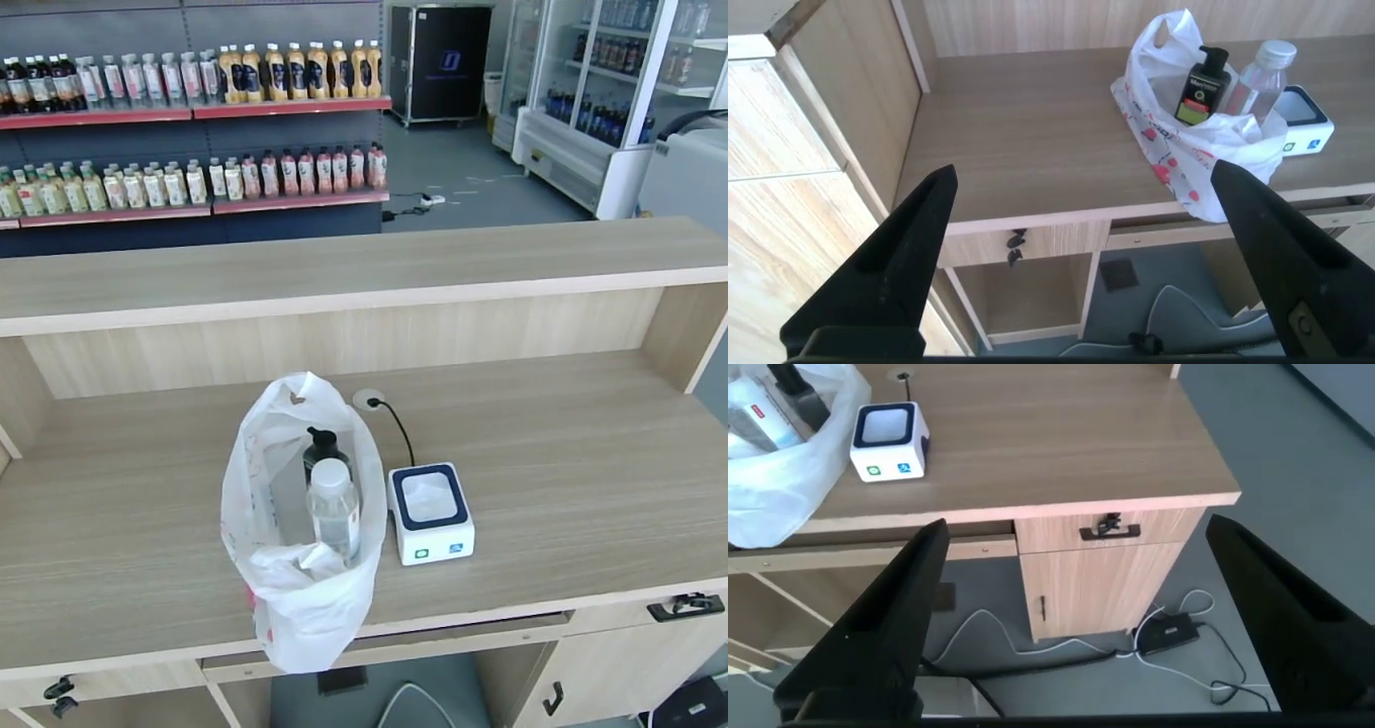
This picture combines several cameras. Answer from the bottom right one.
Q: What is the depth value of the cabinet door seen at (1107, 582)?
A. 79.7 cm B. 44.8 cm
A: A
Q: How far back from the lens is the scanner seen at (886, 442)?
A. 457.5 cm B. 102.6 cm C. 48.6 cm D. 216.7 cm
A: C
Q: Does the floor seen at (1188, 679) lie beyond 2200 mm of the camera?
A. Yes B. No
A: B
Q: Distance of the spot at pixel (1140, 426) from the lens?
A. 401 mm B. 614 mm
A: B
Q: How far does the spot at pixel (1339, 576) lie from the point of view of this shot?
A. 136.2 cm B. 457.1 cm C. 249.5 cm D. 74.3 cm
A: A
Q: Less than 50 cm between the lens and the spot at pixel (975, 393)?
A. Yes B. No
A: B
